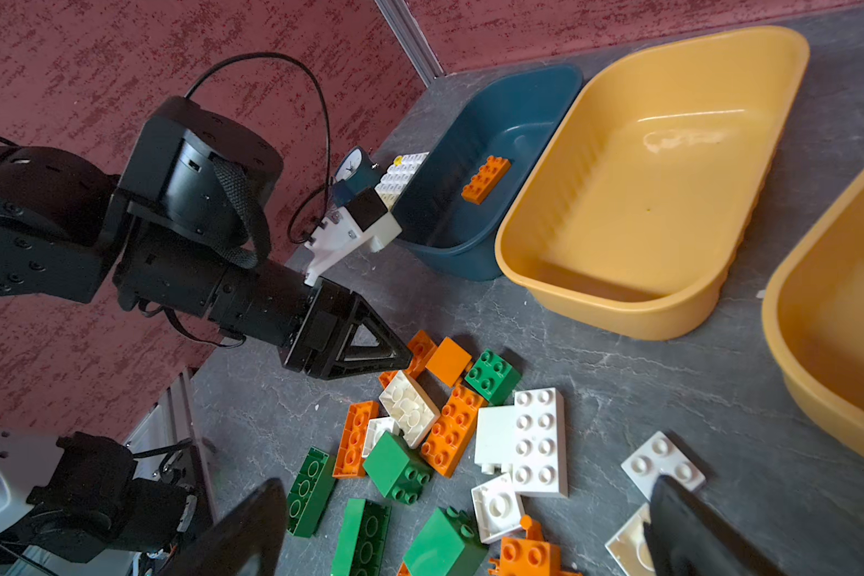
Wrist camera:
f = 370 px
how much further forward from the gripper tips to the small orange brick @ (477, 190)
~39.1 cm
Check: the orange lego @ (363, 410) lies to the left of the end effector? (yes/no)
yes
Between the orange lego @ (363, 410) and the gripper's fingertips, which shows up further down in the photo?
the gripper's fingertips
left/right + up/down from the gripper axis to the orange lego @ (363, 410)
10.0 cm to the left, then 17.5 cm down
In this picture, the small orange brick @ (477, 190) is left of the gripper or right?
right
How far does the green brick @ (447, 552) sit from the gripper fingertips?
~17.1 cm
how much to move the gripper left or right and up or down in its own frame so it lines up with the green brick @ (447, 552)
1.0 cm to the left, then 15.2 cm down
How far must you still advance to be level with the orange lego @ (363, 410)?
~21.9 cm
